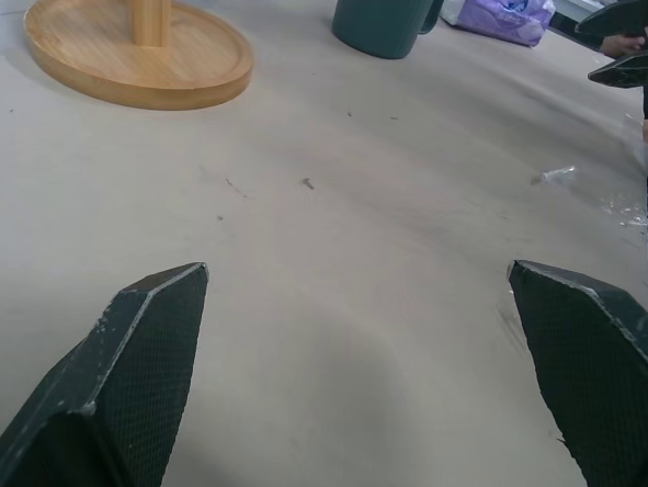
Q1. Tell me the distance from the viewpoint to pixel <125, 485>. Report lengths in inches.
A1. roughly 2.4 in

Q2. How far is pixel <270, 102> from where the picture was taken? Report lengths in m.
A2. roughly 0.254 m

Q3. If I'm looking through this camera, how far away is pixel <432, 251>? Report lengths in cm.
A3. roughly 19.5 cm

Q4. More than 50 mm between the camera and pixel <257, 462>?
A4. yes

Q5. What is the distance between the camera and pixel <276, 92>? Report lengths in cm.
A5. roughly 26.5 cm

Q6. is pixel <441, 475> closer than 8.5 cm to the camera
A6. no

